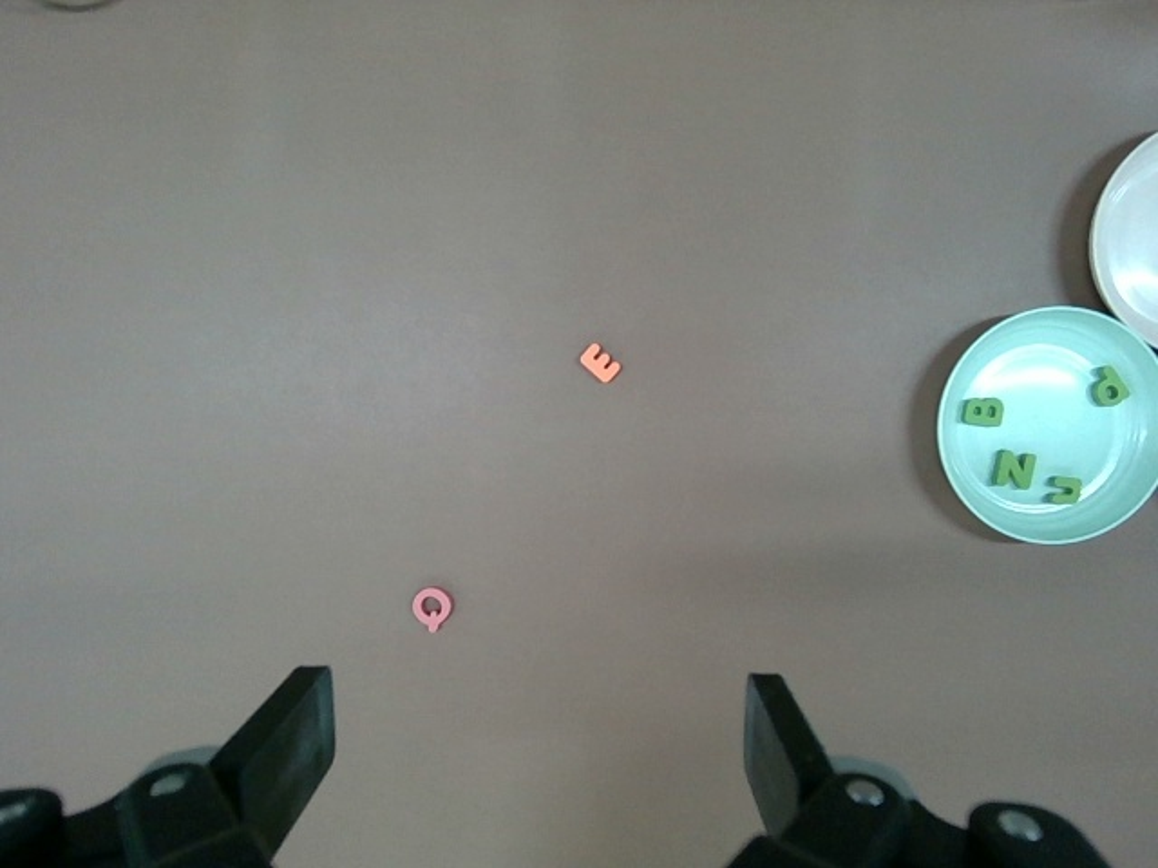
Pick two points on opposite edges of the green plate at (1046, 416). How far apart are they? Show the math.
Actual span ≈ 19.7 cm
Edges: (1047, 308), (1047, 543)
Span in pixels = 543 - 308 = 235 px
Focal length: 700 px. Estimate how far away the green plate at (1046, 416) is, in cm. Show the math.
Distance from the camera = focal length · actual span / span in pixels = 700 · 19.7 / 235 = 58.7 cm
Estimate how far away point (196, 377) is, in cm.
60.8
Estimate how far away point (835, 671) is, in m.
0.616
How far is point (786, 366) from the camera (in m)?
0.604
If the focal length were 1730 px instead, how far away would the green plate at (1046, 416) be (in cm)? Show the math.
Distance from the camera = focal length · actual span / span in pixels = 1730 · 19.7 / 235 = 145.0 cm
